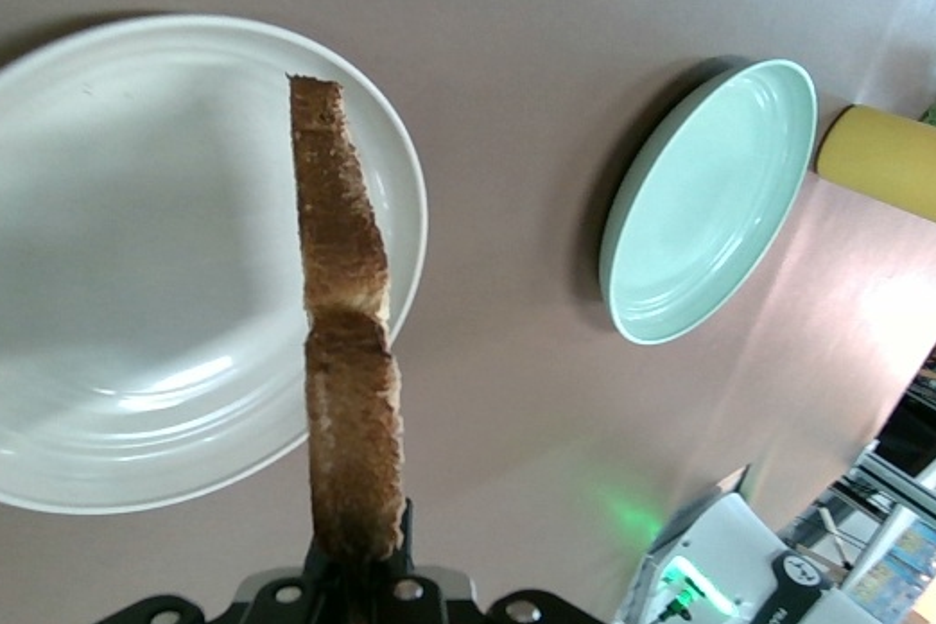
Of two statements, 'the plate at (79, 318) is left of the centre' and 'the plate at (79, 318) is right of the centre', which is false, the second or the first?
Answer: The second.
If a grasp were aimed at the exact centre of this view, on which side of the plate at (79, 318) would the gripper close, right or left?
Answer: Right.
